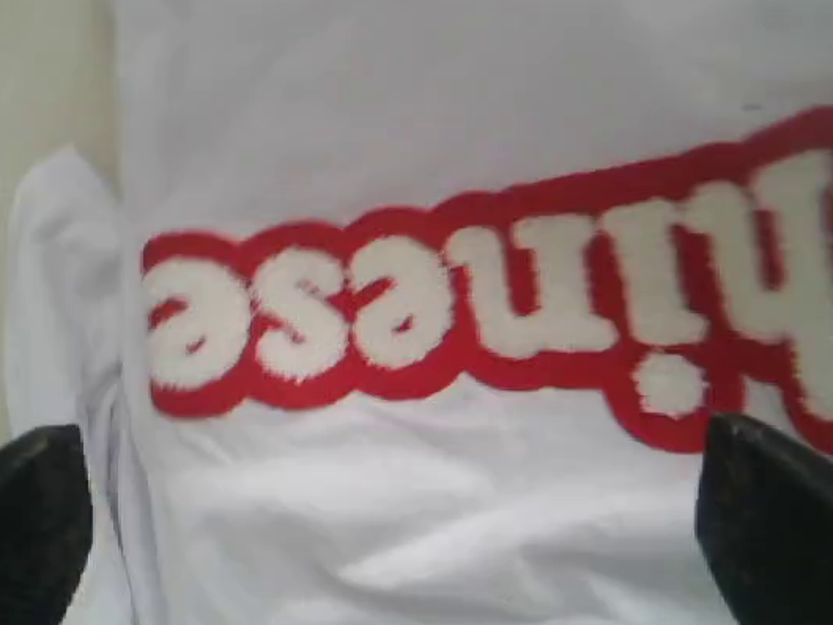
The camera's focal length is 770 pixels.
Given the gripper's current pointing direction, how far ahead of the fingertips is the T-shirt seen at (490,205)?
Answer: around 5.8 inches
State the lateral offset of the T-shirt with respect to the gripper tips.
Answer: 1.3 inches right
